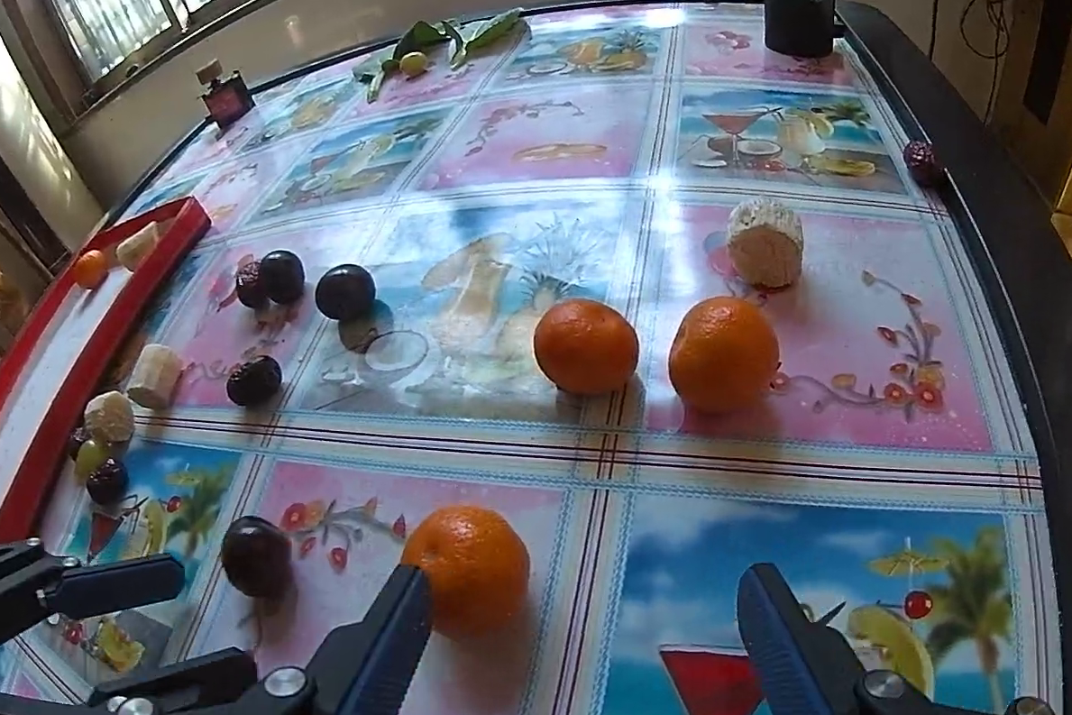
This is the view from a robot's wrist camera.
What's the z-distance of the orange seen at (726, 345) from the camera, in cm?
15.5 centimeters
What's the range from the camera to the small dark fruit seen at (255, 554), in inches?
6.2 inches
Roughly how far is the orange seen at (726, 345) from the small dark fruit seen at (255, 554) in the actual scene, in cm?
16.2 centimeters
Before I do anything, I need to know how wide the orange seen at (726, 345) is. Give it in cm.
3.2 centimeters
